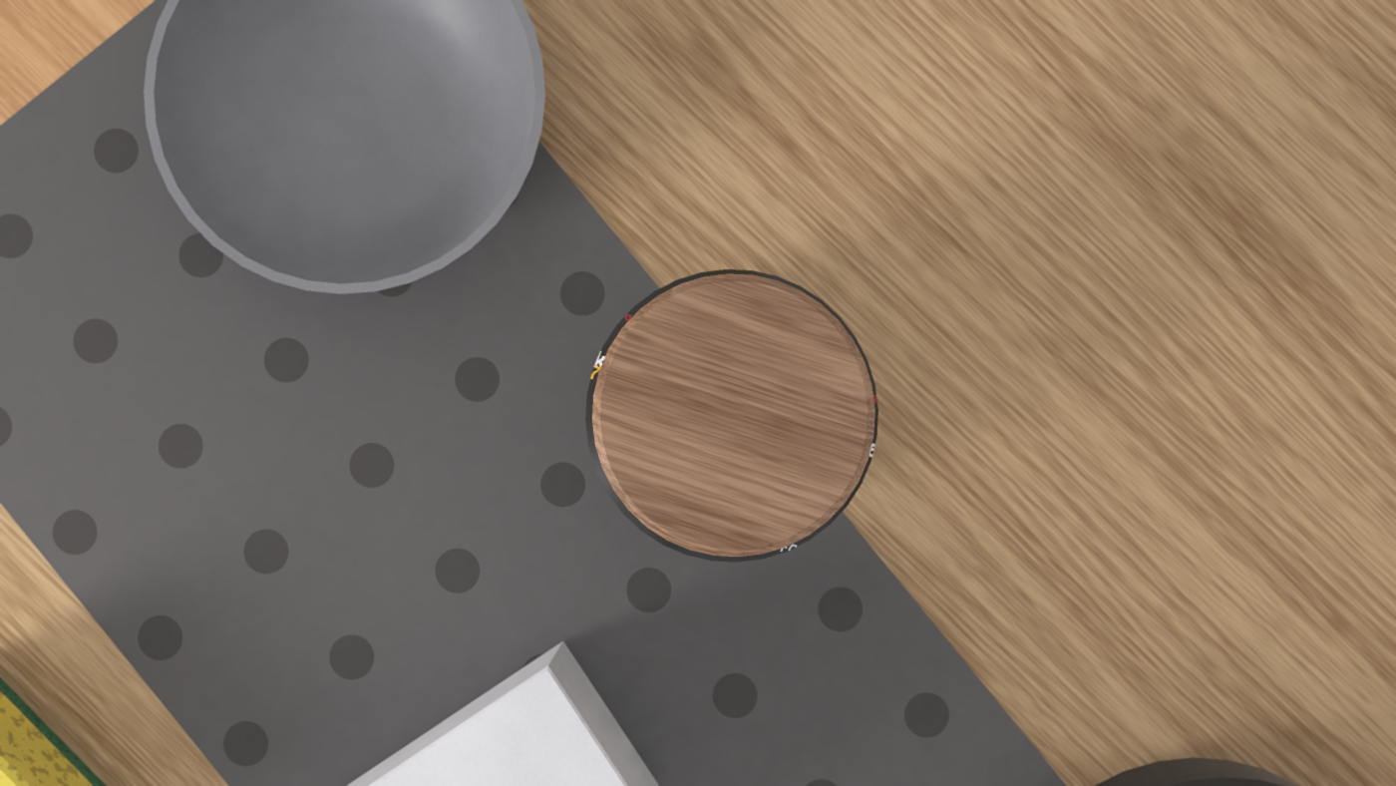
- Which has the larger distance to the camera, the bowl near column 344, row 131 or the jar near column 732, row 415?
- The bowl.
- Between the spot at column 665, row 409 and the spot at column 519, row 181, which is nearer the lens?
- The spot at column 665, row 409.
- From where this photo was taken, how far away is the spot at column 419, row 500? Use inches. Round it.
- 19 inches.
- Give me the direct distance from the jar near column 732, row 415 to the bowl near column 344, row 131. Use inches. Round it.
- 8 inches.
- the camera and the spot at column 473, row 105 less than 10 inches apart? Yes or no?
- No.
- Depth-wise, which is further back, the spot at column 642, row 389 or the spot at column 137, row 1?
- The spot at column 137, row 1.
